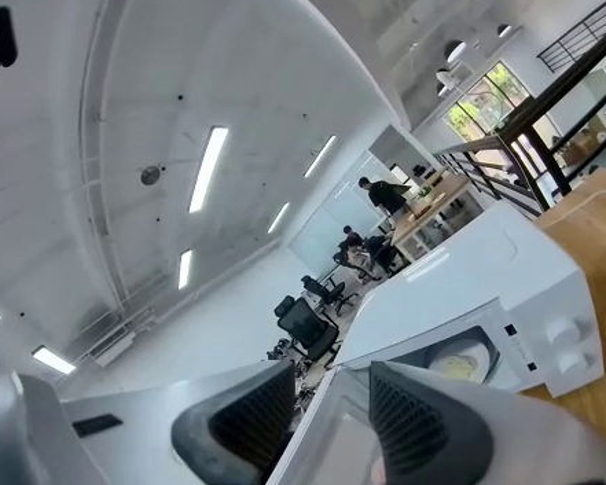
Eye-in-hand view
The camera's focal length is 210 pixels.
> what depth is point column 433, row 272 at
Point column 433, row 272 sits about 35.9 cm away.
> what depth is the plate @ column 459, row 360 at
The plate @ column 459, row 360 sits about 33.4 cm away.
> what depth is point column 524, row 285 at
Point column 524, row 285 sits about 15.0 cm away.
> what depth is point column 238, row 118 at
Point column 238, row 118 sits about 305.8 cm away.
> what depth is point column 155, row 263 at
Point column 155, row 263 sits about 397.7 cm away.
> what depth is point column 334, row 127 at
Point column 334, row 127 sits about 492.9 cm away.
